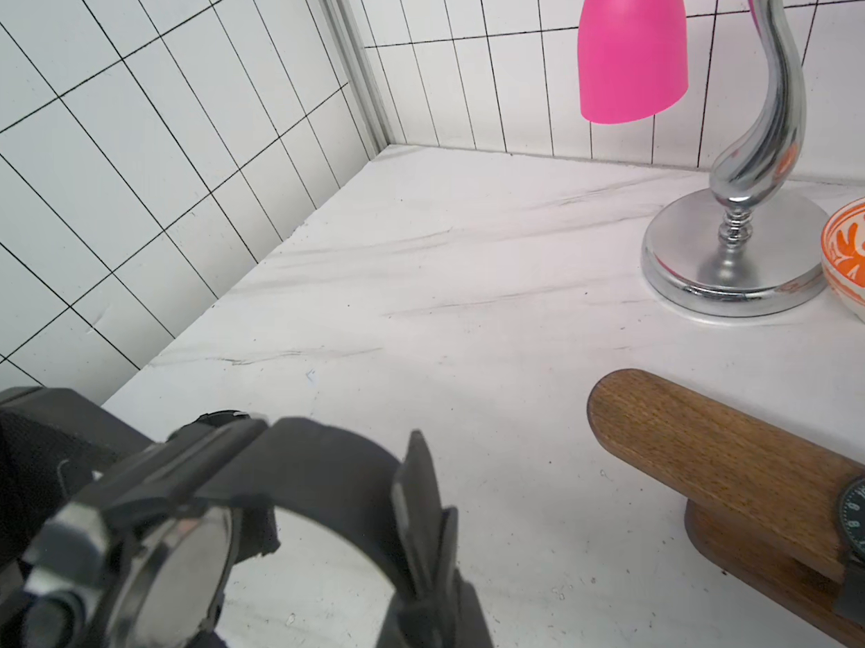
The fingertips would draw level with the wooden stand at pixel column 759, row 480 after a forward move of 138 mm.
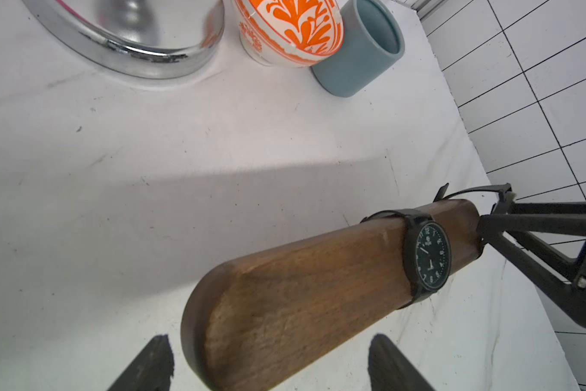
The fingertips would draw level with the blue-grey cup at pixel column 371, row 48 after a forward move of 235 mm.
